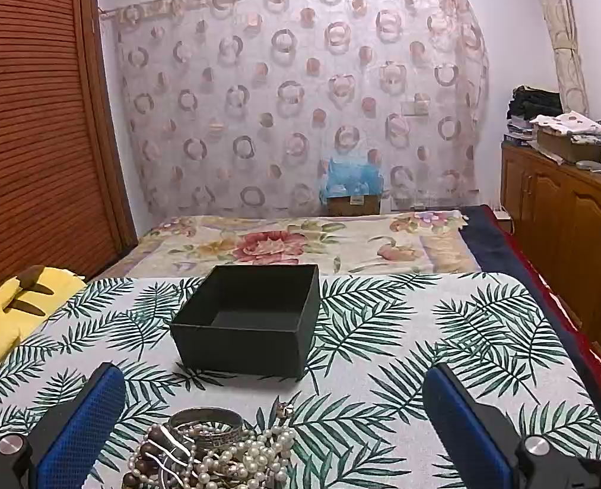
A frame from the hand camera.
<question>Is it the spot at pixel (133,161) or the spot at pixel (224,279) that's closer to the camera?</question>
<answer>The spot at pixel (224,279)</answer>
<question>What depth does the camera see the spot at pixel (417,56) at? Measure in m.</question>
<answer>About 1.89 m</answer>
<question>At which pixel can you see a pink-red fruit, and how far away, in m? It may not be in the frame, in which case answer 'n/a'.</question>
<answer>n/a</answer>
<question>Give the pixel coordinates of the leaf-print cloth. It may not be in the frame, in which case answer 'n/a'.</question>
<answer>(425,341)</answer>
